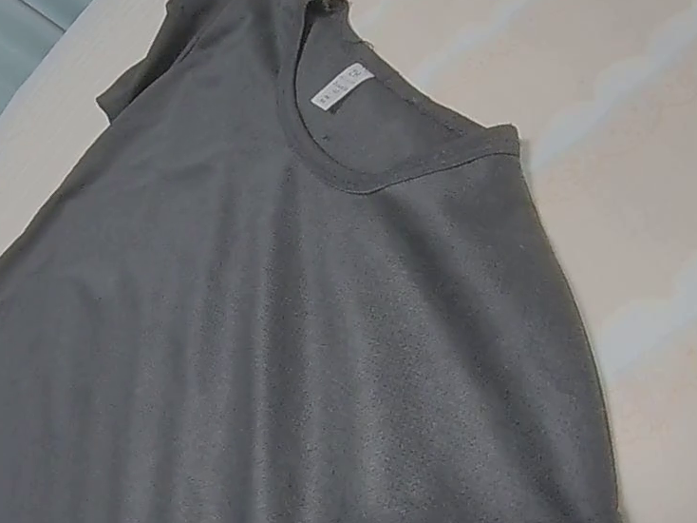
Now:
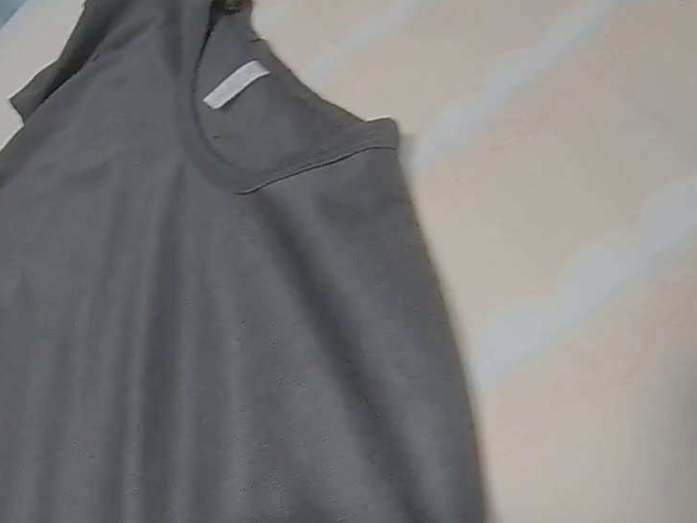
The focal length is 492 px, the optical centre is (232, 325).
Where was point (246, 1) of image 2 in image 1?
[341, 3]
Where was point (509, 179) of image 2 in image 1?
[625, 185]
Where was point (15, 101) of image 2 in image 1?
[102, 100]
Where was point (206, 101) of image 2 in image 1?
[313, 102]
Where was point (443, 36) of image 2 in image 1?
[551, 43]
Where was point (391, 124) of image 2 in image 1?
[511, 130]
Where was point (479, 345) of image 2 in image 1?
[603, 341]
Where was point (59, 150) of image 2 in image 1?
[152, 148]
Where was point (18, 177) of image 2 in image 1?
[110, 174]
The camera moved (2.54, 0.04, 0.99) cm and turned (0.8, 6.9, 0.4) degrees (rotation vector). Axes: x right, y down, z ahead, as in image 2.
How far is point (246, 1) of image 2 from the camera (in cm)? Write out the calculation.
Match in image 1: (341, 3)
Lens distortion: too large to triangulate
Estimated depth ≈ 27.1 cm
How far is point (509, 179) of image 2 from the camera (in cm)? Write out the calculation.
Match in image 1: (625, 185)
Lens distortion: too large to triangulate
Estimated depth ≈ 13.5 cm
